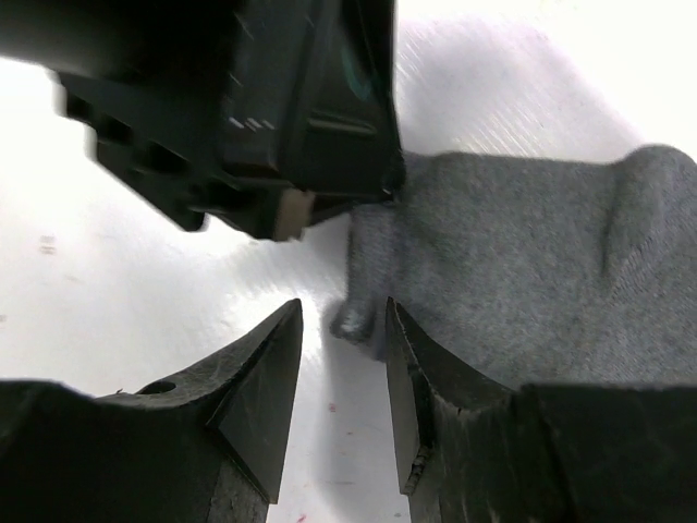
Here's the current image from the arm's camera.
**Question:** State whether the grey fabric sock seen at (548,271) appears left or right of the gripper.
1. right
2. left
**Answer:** 1. right

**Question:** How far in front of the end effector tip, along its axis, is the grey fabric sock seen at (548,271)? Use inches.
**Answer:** 0.6 inches

